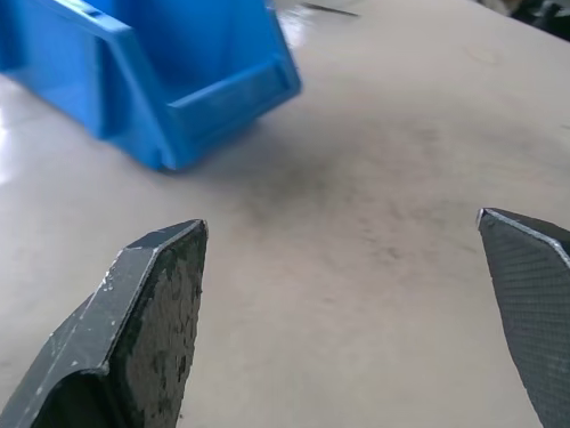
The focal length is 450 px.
Question: Looking at this photo, what's the depth of the bin near 108,49? Report lengths in cm. A rough figure will do. Digits only.
Answer: 18

Question: Between point 102,27 and point 56,134, which is nearer the lens?
Answer: point 102,27

Question: I want to know how far point 241,420 is from the camera. Report lengths in cm. A rough figure will do. Digits only.
Answer: 14

Question: What's the camera depth reading for point 511,150? Report lengths in cm. A rough figure will do. Digits only.
Answer: 31

Question: How far from the camera would you say point 320,194 is? Report lengths in cm. A rough figure will do. Digits only.
Answer: 23

